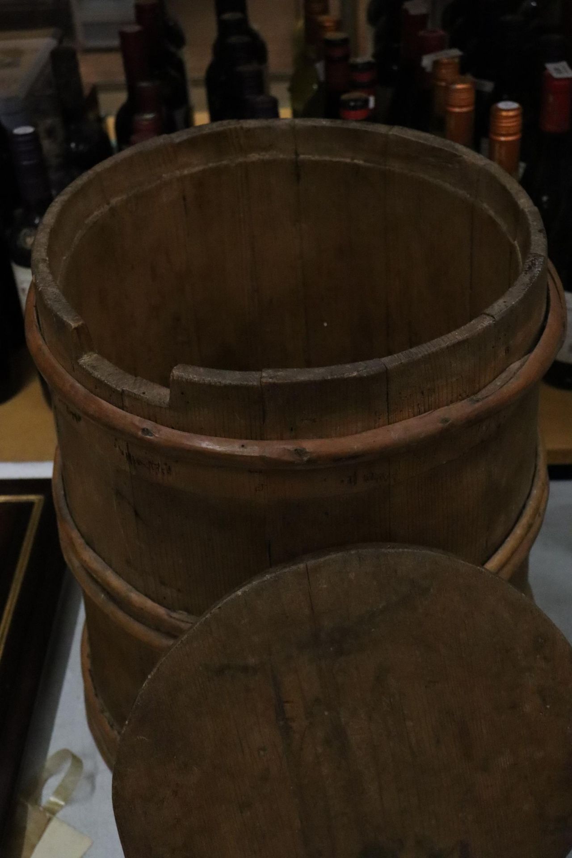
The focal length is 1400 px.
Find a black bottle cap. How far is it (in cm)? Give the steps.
Location: (30, 166)
Edge pixels: (21, 125), (38, 203)
Apparent size = √((38 - 21)² + (203 - 125)²) = 80 px
True size ≈ 7.0 cm
Distance = focal length × true size / apparent size = 1400 × 7.0 / 80 = 122.5 cm
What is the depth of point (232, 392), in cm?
83.1
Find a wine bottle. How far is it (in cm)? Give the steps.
Location: (30, 203)
Edge pixels: (21, 307), (30, 125)
Apparent size = √((30 - 21)² + (307 - 125)²) = 182 px
True size ≈ 16.2 cm
Distance = focal length × true size / apparent size = 1400 × 16.2 / 182 = 124.6 cm
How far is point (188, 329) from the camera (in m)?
1.14
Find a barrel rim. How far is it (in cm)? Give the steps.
Location: (304, 450)
Edge pixels: (77, 415), (540, 376)
Apparent size = √((540 - 77)² + (415 - 376)²) = 465 px
True size ≈ 28.1 cm
Distance = focal length × true size / apparent size = 1400 × 28.1 / 465 = 84.6 cm
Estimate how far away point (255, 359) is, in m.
1.18
